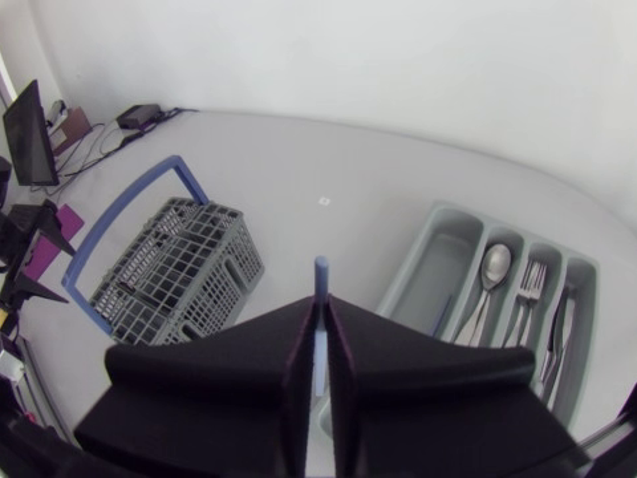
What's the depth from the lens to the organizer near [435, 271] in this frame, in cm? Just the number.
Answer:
40.8
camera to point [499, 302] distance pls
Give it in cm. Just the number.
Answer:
34.8
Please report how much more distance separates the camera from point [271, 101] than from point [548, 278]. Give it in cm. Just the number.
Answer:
45.4
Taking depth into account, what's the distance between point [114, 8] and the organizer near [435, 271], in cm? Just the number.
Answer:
143.2
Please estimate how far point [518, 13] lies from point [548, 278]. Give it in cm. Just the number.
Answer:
44.9
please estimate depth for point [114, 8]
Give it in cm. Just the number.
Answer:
73.5
